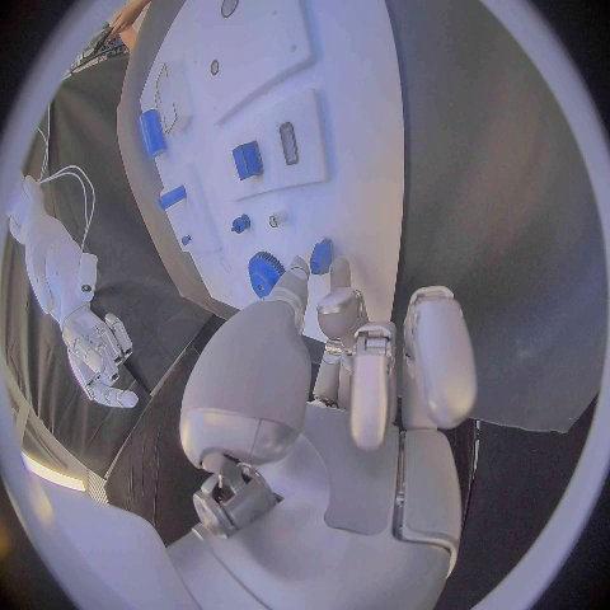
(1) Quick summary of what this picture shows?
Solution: A wrist-camera view of a pale robot hand reaching toward blue parts on a white board, with another robot hand off to the left over black fabric.
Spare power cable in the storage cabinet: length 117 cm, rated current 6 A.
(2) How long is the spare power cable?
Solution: The spare power cable is 117 cm long.
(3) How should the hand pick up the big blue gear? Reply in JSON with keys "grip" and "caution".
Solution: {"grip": "pinch opposite sides of the rim between thumb and finger", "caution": "use light force so the teeth don't slip or get damaged"}
(4) Camera distance of the blue gear at <264, 272>?
Solution: 19.0 cm
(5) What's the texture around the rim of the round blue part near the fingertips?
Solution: Ridged, with gear teeth
(6) Report the depth value at the small blue peg at <322, 254>.
Solution: 13.6 cm
